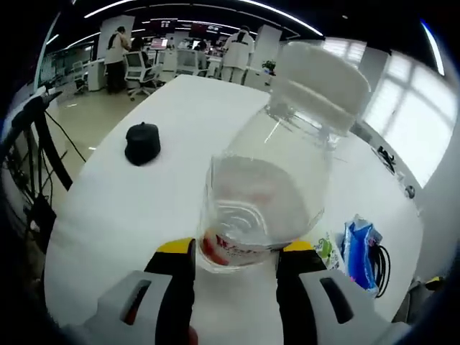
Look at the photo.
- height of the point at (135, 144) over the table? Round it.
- It's 1 inch up.
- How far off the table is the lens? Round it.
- It's 7 inches up.
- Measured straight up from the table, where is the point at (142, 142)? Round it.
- Its height is 1 inch.
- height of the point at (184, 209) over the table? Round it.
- Its height is 0 inches.
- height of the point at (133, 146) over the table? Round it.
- Its height is 1 inch.
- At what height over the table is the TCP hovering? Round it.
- I'd estimate 2 inches.
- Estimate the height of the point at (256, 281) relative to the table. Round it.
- Its height is 0 inches.
